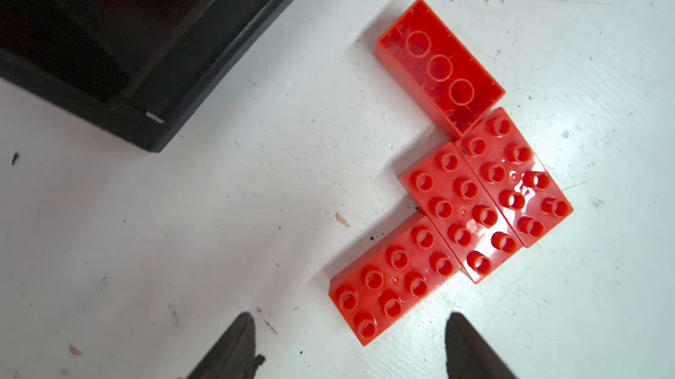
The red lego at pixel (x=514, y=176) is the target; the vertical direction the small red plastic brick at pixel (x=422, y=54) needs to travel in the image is down.
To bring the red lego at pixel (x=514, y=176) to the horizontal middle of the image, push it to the left.
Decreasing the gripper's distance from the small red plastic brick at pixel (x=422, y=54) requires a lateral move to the right.
